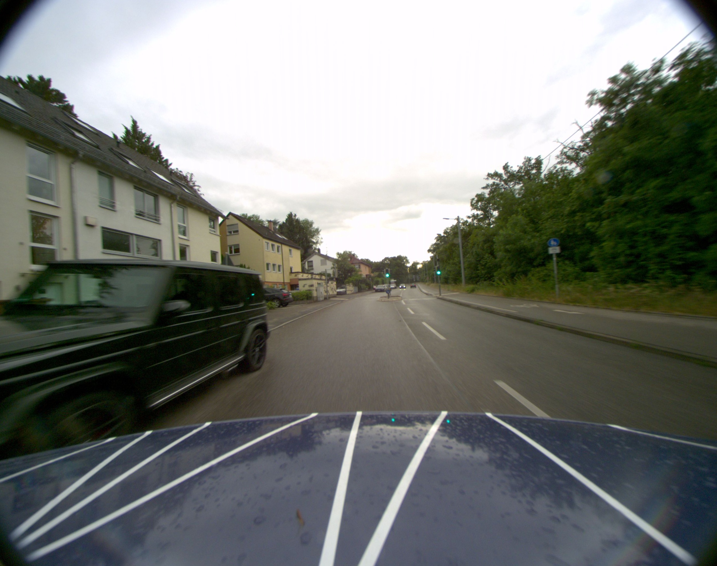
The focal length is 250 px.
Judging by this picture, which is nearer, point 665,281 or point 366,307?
point 665,281

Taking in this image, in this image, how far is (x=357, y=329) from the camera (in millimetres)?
9485

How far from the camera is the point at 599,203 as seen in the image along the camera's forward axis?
14837 millimetres

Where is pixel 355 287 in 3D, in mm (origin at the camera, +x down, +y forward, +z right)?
(297, 46778, -745)

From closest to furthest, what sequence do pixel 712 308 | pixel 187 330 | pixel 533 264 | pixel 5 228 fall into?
pixel 187 330, pixel 712 308, pixel 5 228, pixel 533 264

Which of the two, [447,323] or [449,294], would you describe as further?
[449,294]

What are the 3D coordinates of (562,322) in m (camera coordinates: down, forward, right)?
(1.17, 7.95, 6.39)

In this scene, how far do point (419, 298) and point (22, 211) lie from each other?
24809mm

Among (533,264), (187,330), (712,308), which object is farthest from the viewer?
(533,264)

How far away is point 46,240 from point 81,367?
1468cm

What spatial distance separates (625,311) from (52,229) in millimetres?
22374

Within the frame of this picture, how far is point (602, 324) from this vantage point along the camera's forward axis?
7256mm

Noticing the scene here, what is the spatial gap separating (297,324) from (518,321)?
877cm

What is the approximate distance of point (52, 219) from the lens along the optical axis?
1056 cm

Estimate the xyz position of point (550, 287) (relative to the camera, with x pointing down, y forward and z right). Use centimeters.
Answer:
(9, 1388, 1052)

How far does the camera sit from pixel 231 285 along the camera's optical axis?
424 centimetres

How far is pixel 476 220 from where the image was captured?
196 feet

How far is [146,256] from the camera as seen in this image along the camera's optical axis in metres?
16.3

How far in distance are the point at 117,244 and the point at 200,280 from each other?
18910 millimetres

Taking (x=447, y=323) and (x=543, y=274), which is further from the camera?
(x=543, y=274)

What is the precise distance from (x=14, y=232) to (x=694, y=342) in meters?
20.4

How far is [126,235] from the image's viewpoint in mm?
13534

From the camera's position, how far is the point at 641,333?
6.00 m
